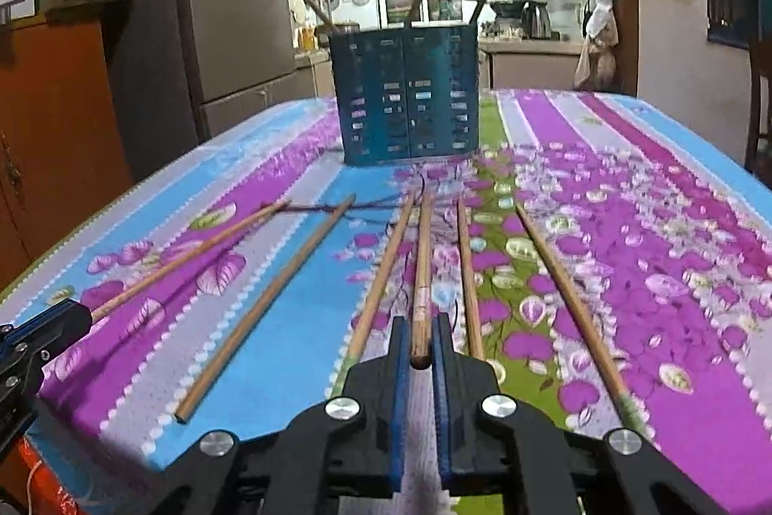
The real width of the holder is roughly 0.143 m.
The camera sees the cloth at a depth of 0.227 m.
